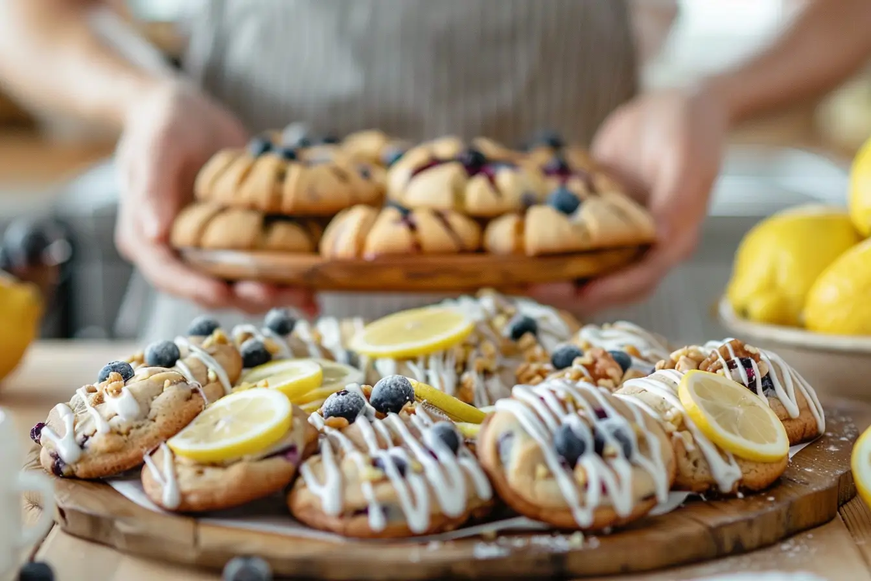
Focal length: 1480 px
the lemon slice at (235, 426) depth = 0.598 m.
sensor-to-wooden tray at (407, 268) distance = 0.850 m.
point-to-point distance the yellow lemon at (785, 261)–the lemon slice at (235, 426) = 0.364 m.
camera-to-iced cookie at (389, 468) distance = 0.576 m.
shallower of the cookie with lemon slice topping at (231, 454) and the yellow lemon at (785, 261) = The cookie with lemon slice topping.
the surface at (348, 246) camera range = 0.882 m.
the surface at (174, 455) depth = 0.595 m.
